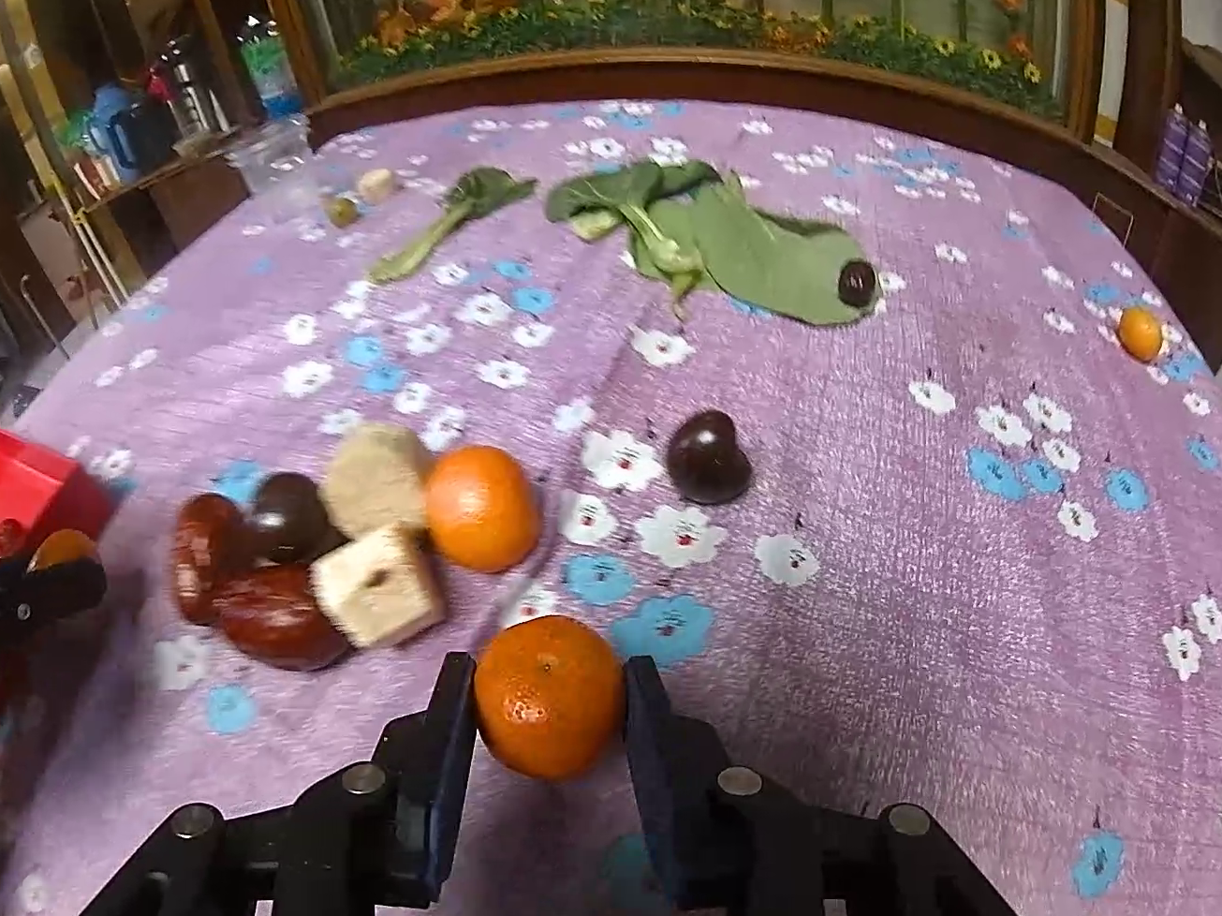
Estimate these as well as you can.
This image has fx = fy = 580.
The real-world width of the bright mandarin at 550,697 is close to 3 cm.
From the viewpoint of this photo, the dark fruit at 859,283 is 22 cm away.
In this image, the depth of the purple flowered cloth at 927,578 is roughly 15 cm.
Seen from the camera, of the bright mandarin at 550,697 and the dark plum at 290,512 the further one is the dark plum.
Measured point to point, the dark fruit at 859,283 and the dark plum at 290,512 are 26 cm apart.
